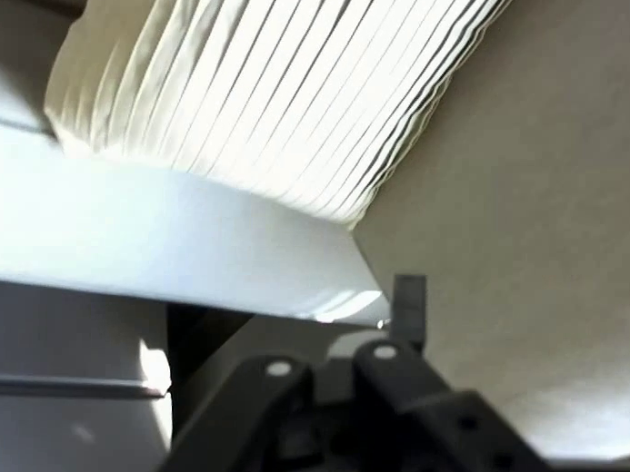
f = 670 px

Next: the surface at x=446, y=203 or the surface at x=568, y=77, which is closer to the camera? Between the surface at x=446, y=203 and the surface at x=568, y=77, the one more in the foreground is the surface at x=568, y=77.
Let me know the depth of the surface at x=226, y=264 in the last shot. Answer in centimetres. The distance between the lens and the surface at x=226, y=264 in the last shot is 69.0 cm.
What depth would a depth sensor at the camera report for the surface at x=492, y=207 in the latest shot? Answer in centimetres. The surface at x=492, y=207 in the latest shot sits 45.5 cm from the camera.
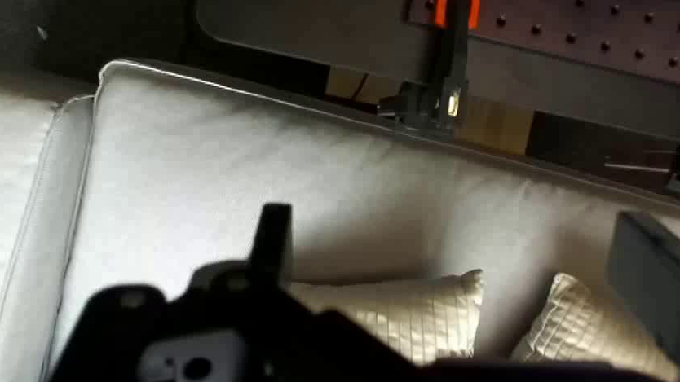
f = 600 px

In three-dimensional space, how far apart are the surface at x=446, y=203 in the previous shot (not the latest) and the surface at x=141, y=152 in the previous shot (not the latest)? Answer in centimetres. Measured point to point, the surface at x=446, y=203 in the previous shot (not the latest) and the surface at x=141, y=152 in the previous shot (not the latest) are 22.2 cm apart.
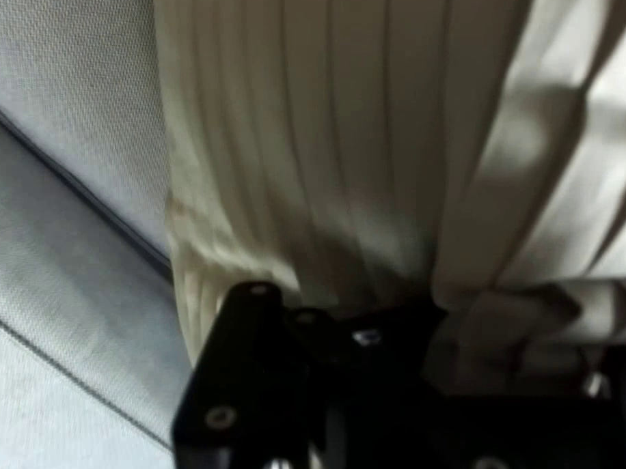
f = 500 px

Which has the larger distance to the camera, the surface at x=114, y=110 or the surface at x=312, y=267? Between the surface at x=114, y=110 and the surface at x=312, y=267, the object deeper in the scene is the surface at x=114, y=110.
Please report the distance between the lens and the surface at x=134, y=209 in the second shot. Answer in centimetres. The camera sees the surface at x=134, y=209 in the second shot at a depth of 73.5 cm.
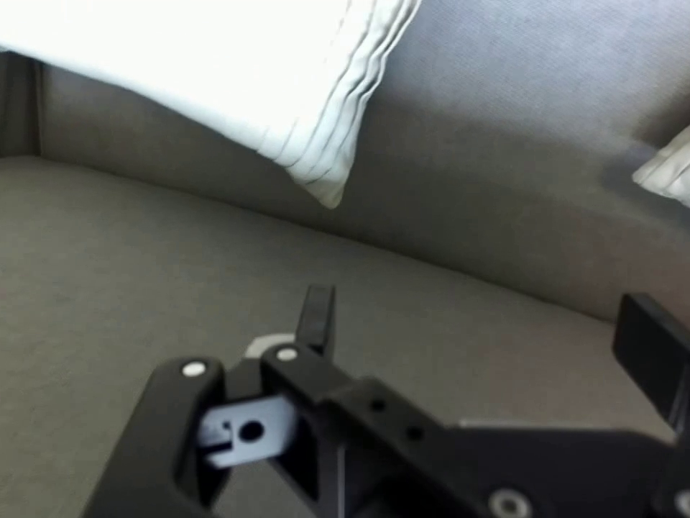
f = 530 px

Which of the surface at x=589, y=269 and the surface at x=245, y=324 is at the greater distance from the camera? Measured from the camera, the farther of the surface at x=589, y=269 and the surface at x=245, y=324 is the surface at x=589, y=269.
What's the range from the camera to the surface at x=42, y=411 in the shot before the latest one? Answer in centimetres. The surface at x=42, y=411 in the shot before the latest one appears at a camera distance of 32.8 cm.
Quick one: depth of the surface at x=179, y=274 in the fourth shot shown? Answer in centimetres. From the lens, the surface at x=179, y=274 in the fourth shot shown is about 34.3 cm away.
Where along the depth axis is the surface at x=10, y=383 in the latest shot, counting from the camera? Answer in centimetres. The surface at x=10, y=383 in the latest shot lies at roughly 25.9 cm from the camera.
